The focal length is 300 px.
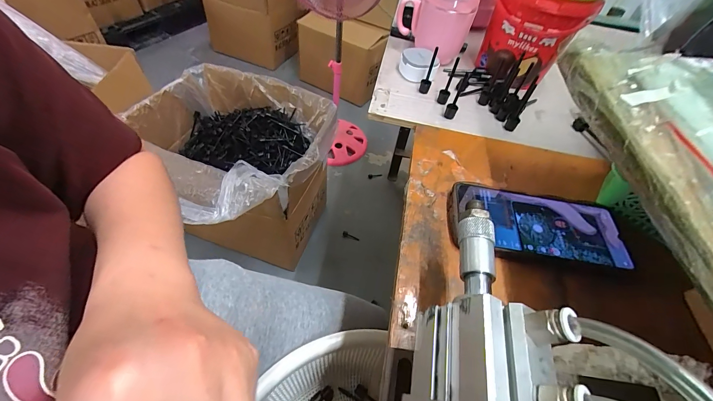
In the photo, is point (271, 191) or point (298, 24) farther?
point (298, 24)

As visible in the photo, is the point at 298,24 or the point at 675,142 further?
the point at 298,24

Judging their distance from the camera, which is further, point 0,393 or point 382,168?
point 382,168

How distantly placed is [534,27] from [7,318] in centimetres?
56.5

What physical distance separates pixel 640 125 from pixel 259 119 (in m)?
0.825

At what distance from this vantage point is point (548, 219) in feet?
0.967

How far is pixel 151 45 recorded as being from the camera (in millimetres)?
1856

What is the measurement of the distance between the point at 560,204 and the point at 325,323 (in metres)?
0.318

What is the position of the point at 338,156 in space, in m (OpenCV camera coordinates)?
(-0.078, -0.193, 1.327)

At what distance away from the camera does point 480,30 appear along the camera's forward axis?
1.914ft

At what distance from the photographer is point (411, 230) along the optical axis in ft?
0.937

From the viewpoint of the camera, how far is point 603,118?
21.2 centimetres

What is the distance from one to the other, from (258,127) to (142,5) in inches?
61.11

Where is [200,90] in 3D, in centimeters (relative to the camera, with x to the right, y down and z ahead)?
(-46.3, -32.5, 89.4)

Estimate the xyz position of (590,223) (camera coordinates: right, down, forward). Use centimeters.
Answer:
(22.9, 2.2, 29.6)

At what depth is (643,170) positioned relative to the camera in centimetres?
17.4

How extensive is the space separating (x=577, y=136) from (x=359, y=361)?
0.438 m

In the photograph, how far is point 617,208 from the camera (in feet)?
1.013

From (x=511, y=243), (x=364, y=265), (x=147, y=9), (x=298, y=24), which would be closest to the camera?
(x=511, y=243)

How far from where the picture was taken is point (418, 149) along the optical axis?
14.01 inches

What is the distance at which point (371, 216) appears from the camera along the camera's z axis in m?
1.162

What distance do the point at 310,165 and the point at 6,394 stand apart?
0.564 metres

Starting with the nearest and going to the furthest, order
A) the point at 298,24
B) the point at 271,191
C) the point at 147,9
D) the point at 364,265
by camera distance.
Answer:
the point at 271,191, the point at 364,265, the point at 298,24, the point at 147,9
